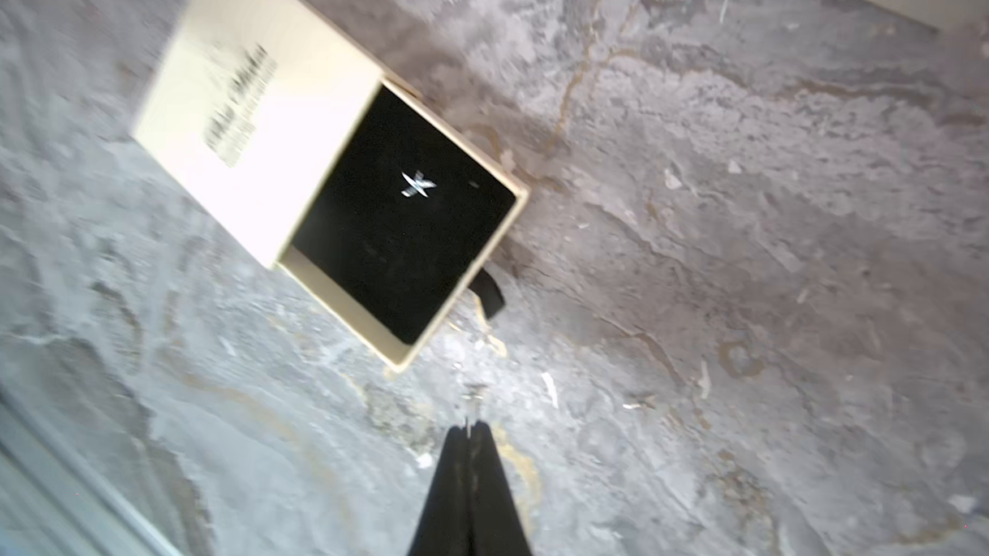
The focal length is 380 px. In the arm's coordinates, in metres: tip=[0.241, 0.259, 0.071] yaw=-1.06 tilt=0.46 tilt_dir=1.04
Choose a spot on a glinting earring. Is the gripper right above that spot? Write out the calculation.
Glinting earring: at (474, 392)
Going straight down, the gripper lands at: (510, 354)
Error right in the image ≈ -0.015 m
Error up in the image ≈ -0.017 m
Image right, in the arm's axes = (cos(yaw), sin(yaw)) = (cos(-1.06), sin(-1.06)) = (0.489, -0.872)
Image up, in the arm's axes = (-sin(yaw), cos(yaw)) = (0.872, 0.489)
Move = error right · image right + error up · image up = -0.015 · (0.489, -0.872) + (-0.017) · (0.872, 0.489) = (-0.022, 0.005) m
Target = tip + move = (0.241, 0.259) + (-0.022, 0.005) = (0.219, 0.264) m
Length of the move = √((-0.022)² + 0.005²) = 0.023 m
Lined up (within 0.02 m)? 0.023 ≥ 0.02, so no
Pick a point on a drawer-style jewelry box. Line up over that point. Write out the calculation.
Drawer-style jewelry box: at (261, 90)
Going straight down, the gripper lands at: (510, 354)
Error right in the image ≈ -0.083 m
Error up in the image ≈ 0.093 m
Image right, in the arm's axes = (cos(yaw), sin(yaw)) = (cos(-1.06), sin(-1.06)) = (0.489, -0.872)
Image up, in the arm's axes = (-sin(yaw), cos(yaw)) = (0.872, 0.489)
Move = error right · image right + error up · image up = -0.083 · (0.489, -0.872) + 0.093 · (0.872, 0.489) = (0.041, 0.118) m
Target = tip + move = (0.241, 0.259) + (0.041, 0.118) = (0.282, 0.377) m
Length of the move = √(0.041² + 0.118²) = 0.125 m
Already lined up (within 0.02 m)? 0.125 ≥ 0.02, so no
